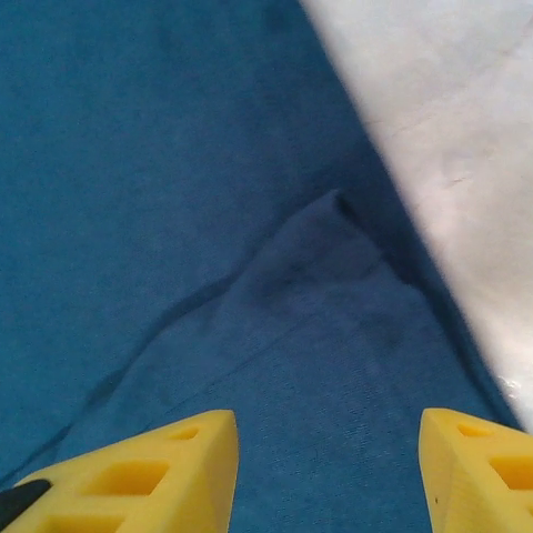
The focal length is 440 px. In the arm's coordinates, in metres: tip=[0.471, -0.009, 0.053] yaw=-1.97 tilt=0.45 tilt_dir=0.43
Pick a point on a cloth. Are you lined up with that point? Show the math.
Cloth: at (151, 136)
Where the gripper would land: (369, 367)
Error right in the picture ≈ -0.070 m
Error up in the picture ≈ 0.069 m
Picture right, in the arm's axes = (cos(yaw), sin(yaw)) = (cos(-1.97), sin(-1.97)) = (-0.389, -0.921)
Picture up, in the arm's axes = (-sin(yaw), cos(yaw)) = (0.921, -0.389)
Move = error right × picture right + error up × picture up = -0.070 × (-0.389, -0.921) + 0.069 × (0.921, -0.389) = (0.091, 0.038) m
Goal = tip + move = (0.471, -0.009) + (0.091, 0.038) = (0.562, 0.029) m
Length of the move = √(0.091² + 0.038²) = 0.099 m
Lined up (within 0.02 m)? 0.099 ≥ 0.02, so no
